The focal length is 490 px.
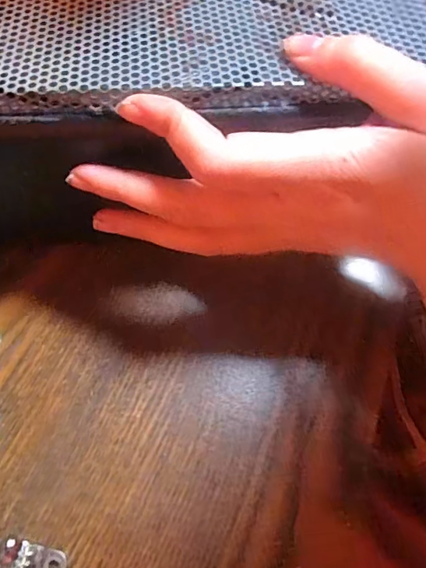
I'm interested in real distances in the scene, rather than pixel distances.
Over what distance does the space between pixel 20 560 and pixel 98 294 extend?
0.10 metres

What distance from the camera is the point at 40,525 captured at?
203mm

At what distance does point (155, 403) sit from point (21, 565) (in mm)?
73

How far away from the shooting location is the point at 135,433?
8.60 inches

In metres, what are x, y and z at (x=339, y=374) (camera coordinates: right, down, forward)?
(0.053, 0.035, 0.230)

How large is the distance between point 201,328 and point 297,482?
7.1cm

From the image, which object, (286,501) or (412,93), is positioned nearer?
(412,93)

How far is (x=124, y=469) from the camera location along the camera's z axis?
8.37 inches

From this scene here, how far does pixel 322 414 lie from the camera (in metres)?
0.23

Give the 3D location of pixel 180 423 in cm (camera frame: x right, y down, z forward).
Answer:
(-1.5, 5.5, 22.1)

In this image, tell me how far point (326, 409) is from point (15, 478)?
0.13m

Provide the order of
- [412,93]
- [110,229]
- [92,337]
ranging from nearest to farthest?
[412,93]
[110,229]
[92,337]

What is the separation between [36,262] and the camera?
23.8 centimetres

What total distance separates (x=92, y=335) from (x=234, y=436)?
7.5 cm

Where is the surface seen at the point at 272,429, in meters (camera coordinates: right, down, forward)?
(0.023, 0.056, 0.224)

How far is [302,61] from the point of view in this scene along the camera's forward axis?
15.9 centimetres

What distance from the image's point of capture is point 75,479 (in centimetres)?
21.0

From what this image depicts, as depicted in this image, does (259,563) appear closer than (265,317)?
Yes

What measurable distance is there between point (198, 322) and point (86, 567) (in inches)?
3.97

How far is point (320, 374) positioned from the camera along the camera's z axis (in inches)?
9.05

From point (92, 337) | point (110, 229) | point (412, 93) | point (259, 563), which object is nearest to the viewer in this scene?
point (412, 93)

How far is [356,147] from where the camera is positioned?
5.89 inches
